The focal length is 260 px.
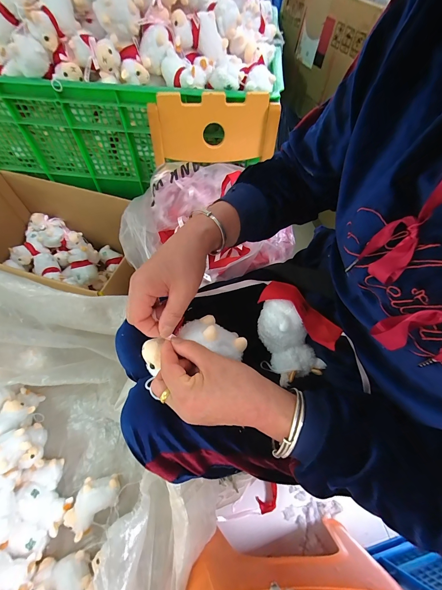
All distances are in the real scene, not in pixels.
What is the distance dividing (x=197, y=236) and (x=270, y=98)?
47.2cm

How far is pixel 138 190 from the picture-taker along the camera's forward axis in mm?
831

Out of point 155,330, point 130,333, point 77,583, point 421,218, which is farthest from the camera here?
point 77,583

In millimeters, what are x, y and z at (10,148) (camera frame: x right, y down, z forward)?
(-591, -409, 737)

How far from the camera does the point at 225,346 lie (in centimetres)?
32.4

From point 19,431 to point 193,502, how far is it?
0.422 metres

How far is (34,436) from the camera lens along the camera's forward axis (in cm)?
63.4

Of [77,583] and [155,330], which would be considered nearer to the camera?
[155,330]

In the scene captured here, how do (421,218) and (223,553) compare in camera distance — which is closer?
(421,218)

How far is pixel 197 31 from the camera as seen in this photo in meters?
0.589

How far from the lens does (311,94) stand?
2.717ft

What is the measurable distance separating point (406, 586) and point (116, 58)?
1.174m

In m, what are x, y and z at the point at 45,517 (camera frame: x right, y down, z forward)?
(-0.382, 0.483, 0.572)

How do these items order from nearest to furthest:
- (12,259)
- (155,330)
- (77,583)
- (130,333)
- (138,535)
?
(155,330) → (130,333) → (138,535) → (77,583) → (12,259)

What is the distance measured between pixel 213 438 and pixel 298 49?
108.8 centimetres

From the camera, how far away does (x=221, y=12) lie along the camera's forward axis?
572 mm

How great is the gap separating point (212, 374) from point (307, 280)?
22.0cm

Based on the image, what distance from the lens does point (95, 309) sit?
594mm

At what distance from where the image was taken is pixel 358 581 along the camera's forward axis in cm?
36.7

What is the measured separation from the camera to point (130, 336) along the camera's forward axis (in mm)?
342

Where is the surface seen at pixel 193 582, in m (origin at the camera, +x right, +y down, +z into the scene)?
(-0.041, 0.440, 0.402)

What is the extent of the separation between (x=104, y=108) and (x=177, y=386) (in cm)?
67.7

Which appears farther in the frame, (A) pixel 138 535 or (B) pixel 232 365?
(A) pixel 138 535
